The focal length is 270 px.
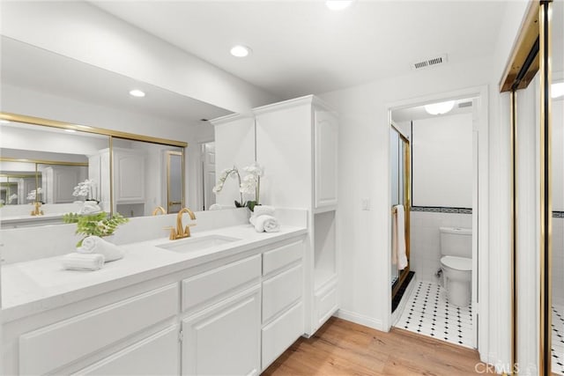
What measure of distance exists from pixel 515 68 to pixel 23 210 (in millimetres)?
2590

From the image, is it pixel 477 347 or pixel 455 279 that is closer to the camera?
pixel 477 347

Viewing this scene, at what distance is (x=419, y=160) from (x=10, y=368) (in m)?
4.11

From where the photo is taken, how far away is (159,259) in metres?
1.27

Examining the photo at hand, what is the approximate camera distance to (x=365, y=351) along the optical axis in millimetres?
2107

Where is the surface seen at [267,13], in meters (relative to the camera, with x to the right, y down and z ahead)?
(-0.08, -0.99, 1.55)

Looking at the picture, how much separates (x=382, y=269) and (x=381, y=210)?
0.53 m

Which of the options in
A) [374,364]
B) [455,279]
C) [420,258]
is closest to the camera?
[374,364]

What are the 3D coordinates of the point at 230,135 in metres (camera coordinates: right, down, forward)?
(-0.44, -0.45, 2.31)

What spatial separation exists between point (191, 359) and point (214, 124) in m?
1.60

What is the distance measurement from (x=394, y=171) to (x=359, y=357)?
1.82 metres

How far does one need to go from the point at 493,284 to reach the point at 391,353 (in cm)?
89

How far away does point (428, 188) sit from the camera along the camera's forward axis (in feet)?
12.1

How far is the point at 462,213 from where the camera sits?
344 centimetres

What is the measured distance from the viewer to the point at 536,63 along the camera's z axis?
1.24 m

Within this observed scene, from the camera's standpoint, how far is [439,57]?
80.0 inches

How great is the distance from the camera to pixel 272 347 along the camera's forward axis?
179 cm

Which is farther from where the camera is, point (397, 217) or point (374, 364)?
point (397, 217)

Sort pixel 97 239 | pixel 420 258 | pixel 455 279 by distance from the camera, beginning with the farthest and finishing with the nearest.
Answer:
pixel 420 258
pixel 455 279
pixel 97 239

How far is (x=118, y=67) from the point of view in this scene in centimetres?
157

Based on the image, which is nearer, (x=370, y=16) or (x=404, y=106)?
(x=370, y=16)

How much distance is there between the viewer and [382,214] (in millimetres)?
2408

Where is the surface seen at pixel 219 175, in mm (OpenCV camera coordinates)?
(-520, -103, 2271)
